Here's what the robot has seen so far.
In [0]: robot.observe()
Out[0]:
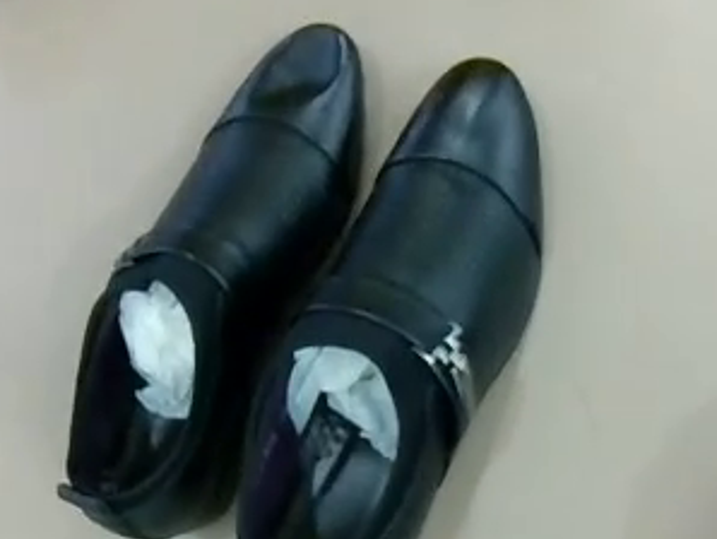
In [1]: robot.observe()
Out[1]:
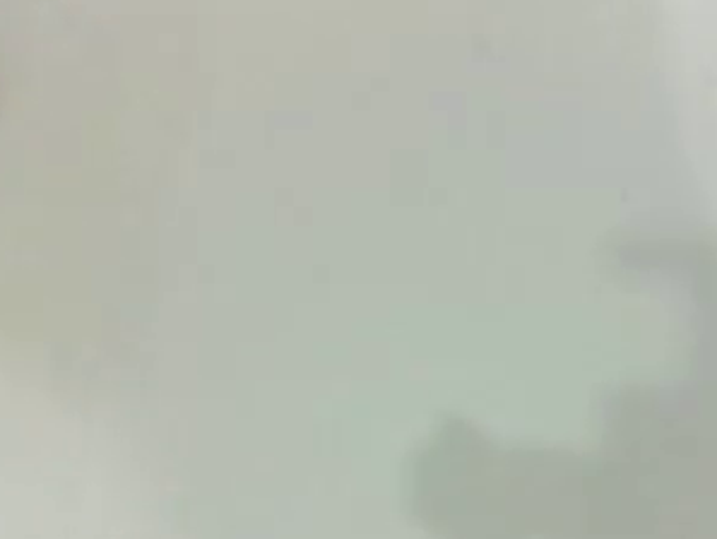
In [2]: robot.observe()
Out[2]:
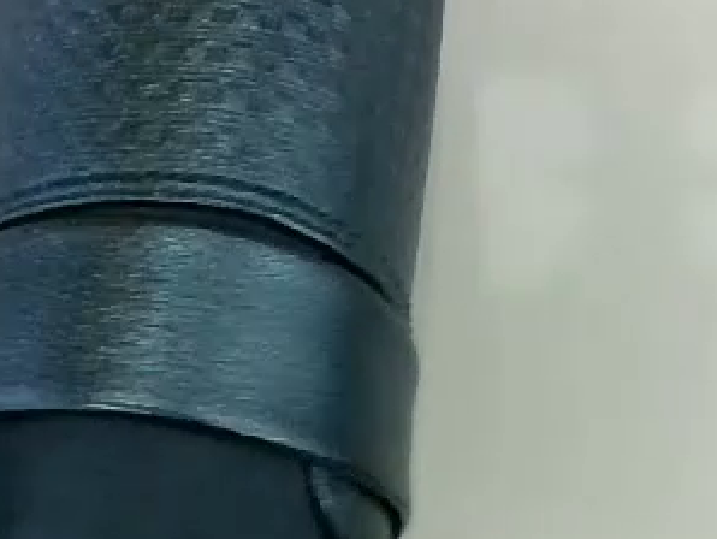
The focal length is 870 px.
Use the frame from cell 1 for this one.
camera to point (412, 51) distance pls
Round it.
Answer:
The distance between the lens and point (412, 51) is 36cm.
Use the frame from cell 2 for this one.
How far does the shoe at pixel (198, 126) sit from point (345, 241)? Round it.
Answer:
A straight line from point (345, 241) to the shoe at pixel (198, 126) would be 2cm long.
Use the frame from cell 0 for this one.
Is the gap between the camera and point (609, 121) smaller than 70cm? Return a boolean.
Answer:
true
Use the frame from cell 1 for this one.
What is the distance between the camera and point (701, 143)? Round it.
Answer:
The camera depth at point (701, 143) is 33cm.
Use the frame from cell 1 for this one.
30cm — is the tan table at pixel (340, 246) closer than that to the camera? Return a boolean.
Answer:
false
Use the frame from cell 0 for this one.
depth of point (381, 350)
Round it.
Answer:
The distance between the lens and point (381, 350) is 33cm.
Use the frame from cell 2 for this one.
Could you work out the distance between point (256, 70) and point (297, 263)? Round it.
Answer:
Point (256, 70) and point (297, 263) sit about 2cm from each other.
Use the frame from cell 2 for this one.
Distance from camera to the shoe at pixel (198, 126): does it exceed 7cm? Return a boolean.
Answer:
true
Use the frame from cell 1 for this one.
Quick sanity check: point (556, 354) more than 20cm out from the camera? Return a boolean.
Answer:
true
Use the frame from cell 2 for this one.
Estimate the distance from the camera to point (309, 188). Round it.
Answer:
The estimated depth of point (309, 188) from the camera is 10cm.
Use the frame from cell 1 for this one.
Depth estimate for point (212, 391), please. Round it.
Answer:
From the look of it, point (212, 391) is 37cm from the camera.
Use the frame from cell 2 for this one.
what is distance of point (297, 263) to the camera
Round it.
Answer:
Point (297, 263) lies at roughly 10cm from the camera.
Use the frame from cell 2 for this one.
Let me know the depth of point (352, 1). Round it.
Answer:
The image puts point (352, 1) at a depth of 11cm.
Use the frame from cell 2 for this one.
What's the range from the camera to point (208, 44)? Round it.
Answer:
Point (208, 44) is at a depth of 10cm.
